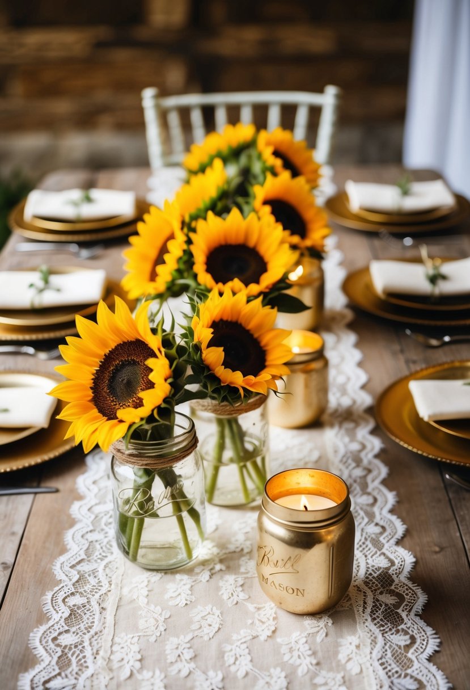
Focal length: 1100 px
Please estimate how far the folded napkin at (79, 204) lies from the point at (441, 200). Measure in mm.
~788 mm

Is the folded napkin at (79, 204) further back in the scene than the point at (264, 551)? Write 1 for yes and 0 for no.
1

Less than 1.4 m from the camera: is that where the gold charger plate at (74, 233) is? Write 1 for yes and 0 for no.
0

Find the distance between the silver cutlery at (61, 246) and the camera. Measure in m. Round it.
~2.32 m

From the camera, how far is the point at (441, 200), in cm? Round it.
~240 cm

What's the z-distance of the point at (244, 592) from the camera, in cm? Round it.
~141 cm

